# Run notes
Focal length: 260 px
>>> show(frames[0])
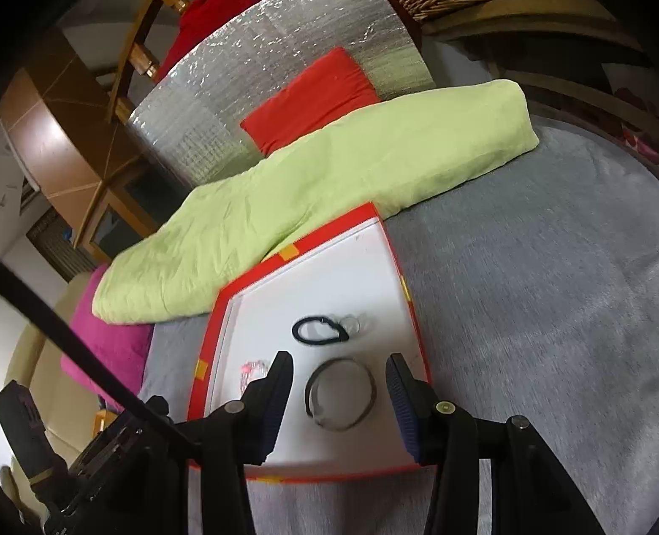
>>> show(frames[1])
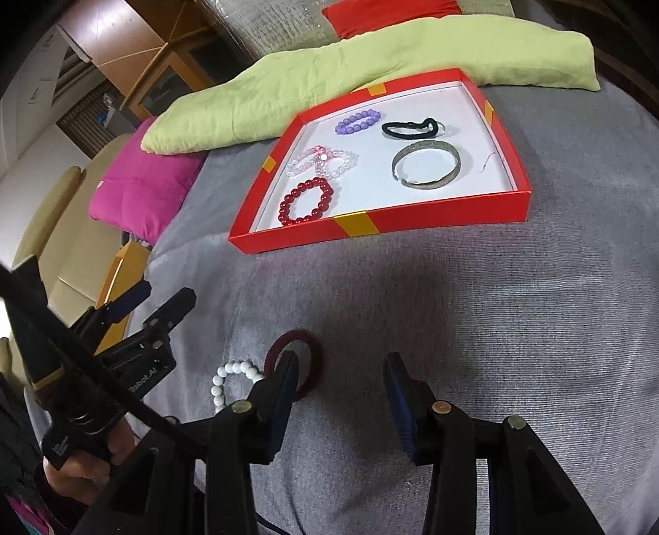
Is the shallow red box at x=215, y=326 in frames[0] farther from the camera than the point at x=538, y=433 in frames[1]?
yes
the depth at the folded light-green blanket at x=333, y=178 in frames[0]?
33.0 centimetres
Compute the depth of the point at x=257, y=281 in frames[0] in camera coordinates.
36.3 centimetres
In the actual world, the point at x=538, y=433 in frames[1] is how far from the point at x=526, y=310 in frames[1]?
7.1 centimetres
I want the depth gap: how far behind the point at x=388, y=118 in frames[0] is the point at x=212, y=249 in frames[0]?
6.6 centimetres
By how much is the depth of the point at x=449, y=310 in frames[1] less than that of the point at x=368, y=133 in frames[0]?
18.0 centimetres
